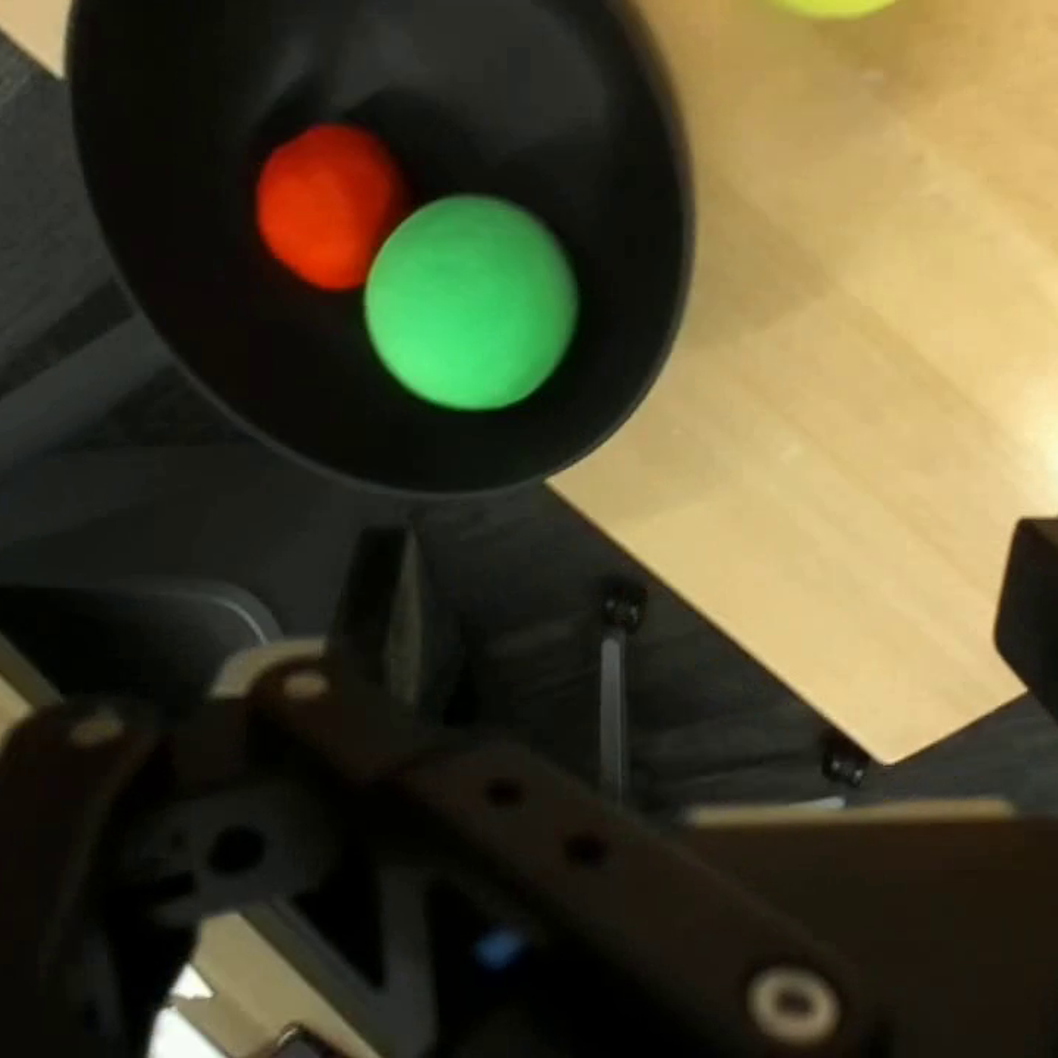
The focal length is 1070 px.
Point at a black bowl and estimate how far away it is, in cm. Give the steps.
Location: (512, 93)
Opposite edges: (109, 247), (689, 247)
Apparent span = 689 − 109 = 580 px
Actual span ≈ 15.9 cm
Distance = focal length × actual span / apparent span = 1070 × 15.9 / 580 = 29.3 cm
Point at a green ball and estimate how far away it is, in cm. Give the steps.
Location: (472, 291)
Opposite edges: (471, 196), (471, 410)
Apparent span = 410 − 196 = 214 px
Actual span ≈ 5.7 cm
Distance = focal length × actual span / apparent span = 1070 × 5.7 / 214 = 28.5 cm
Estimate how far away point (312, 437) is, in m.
0.31
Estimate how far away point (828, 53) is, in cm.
27.8
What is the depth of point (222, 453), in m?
1.44
